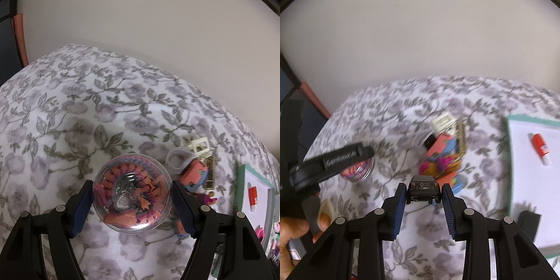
- Which is closer to where the photo was taken from, pixel (x=34, y=119) or pixel (x=80, y=64)?
A: pixel (x=34, y=119)
B: pixel (x=80, y=64)
- A
- Let me check the distance from the white watch at (x=178, y=159) to the gold comb at (x=209, y=172).
A: 7.6cm
B: 18.7cm
C: 12.0cm
D: 4.9cm
- A
- What distance separates the gold comb at (x=209, y=172) from the camera?
A: 106.9cm
B: 221.6cm
C: 51.6cm
D: 24.9cm
- D
